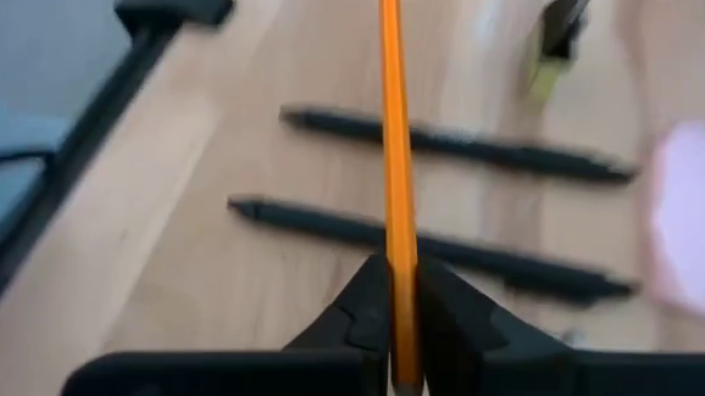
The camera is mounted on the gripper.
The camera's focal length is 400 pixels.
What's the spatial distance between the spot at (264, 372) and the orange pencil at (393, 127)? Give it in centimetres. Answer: 8.8 centimetres
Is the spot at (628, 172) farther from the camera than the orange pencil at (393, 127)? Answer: yes
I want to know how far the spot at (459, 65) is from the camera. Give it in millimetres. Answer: 190 millimetres
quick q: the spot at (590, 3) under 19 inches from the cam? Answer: yes
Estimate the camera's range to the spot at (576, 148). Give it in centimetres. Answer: 16.6 centimetres
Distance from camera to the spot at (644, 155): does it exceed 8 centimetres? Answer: yes
